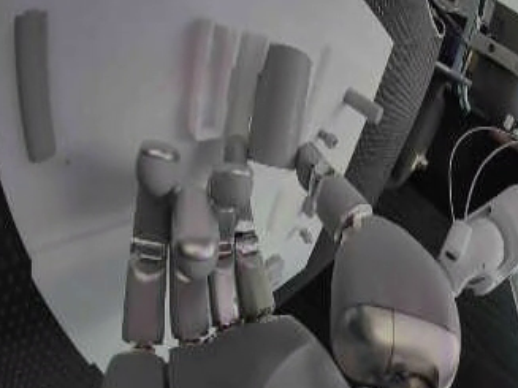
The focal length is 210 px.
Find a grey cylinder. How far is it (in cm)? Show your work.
Pixel: (281, 105)
Opposite edges: (256, 102), (304, 109)
Size in the image = sqrt((304 - 256)^2 + (109 - 102)^2) = 49 px
Physical size: about 3.0 cm
Distance from the camera = focal length * physical size / size in the image = 210 * 3.0 / 49 = 12.9 cm
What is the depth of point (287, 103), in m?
0.119
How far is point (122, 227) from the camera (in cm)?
11.7
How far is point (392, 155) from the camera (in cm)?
57.2
